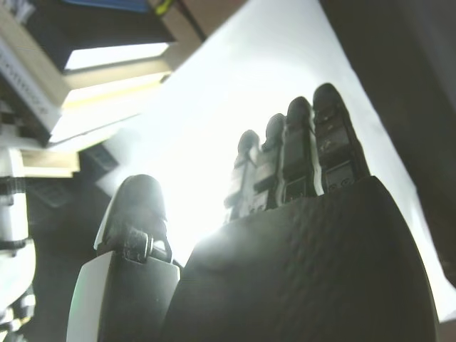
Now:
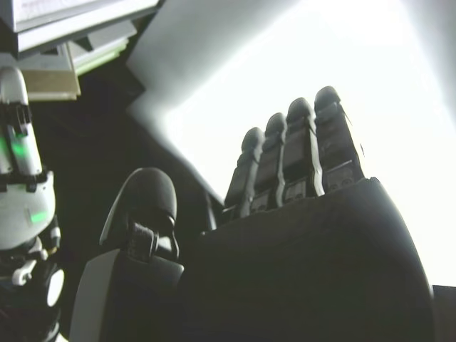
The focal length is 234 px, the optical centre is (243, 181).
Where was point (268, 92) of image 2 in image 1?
[223, 167]
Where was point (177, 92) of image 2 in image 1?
[147, 167]
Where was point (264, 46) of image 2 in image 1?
[219, 136]
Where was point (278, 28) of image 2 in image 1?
[229, 126]
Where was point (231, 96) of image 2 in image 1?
[194, 170]
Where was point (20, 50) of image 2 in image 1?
[49, 141]
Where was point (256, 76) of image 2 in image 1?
[214, 156]
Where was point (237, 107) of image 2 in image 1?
[199, 179]
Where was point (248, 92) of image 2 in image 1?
[208, 167]
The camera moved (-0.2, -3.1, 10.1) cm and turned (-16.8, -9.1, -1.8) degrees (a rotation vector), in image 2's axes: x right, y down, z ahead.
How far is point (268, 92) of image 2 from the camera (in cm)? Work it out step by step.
In image 1: (223, 167)
Lens distortion: small
With the camera's turn undone = (223, 167) rotated by (16.8, 9.1, 1.8) degrees = (262, 95)
Shift in x = 262 - 268 = -6 px, too small to triangulate
Estimated depth ≈ 48.0 cm
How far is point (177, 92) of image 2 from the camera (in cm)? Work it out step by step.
In image 1: (147, 167)
Lens distortion: small
With the camera's turn undone = (147, 167) rotated by (16.8, 9.1, 1.8) degrees = (185, 95)
Shift in x = 185 - 177 = 8 px, too small to triangulate
Estimated depth ≈ 57.2 cm
